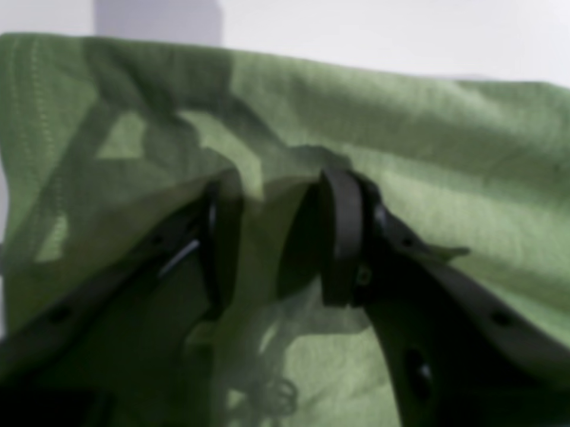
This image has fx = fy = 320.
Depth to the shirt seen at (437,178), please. 4.9 in
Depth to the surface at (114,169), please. 4.3 in
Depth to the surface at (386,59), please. 5.3 in
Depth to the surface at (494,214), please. 4.9 in
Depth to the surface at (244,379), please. 4.6 in
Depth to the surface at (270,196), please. 4.6 in
